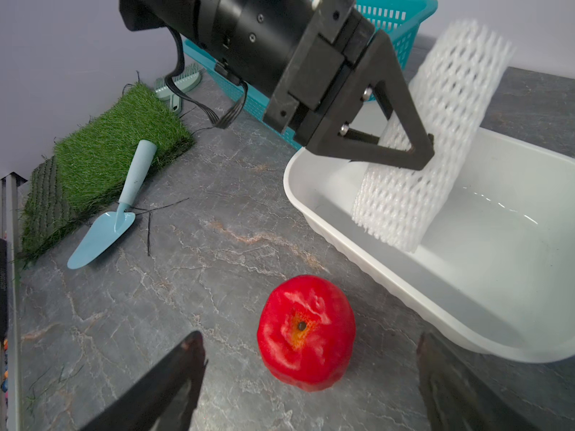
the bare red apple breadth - 2.5in
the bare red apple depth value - 6.1in
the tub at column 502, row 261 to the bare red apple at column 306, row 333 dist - 7.3in
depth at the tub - 8.4in
